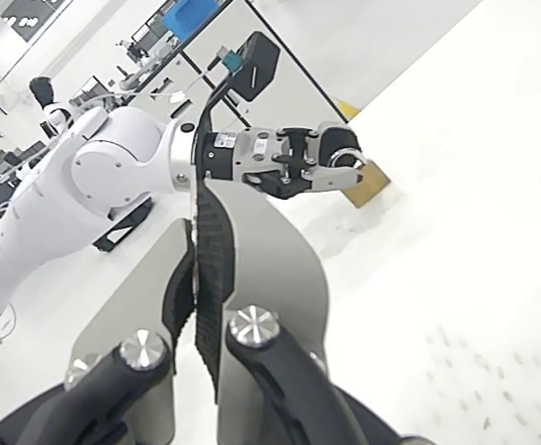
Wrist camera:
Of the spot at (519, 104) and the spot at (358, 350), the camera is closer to the spot at (358, 350).
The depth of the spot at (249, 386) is nine centimetres.
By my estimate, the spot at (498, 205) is thirty-nine centimetres from the camera.
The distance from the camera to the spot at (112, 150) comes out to forty-six centimetres.
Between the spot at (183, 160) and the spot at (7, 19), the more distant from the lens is the spot at (7, 19).
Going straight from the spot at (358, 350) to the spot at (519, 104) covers twenty-seven centimetres.
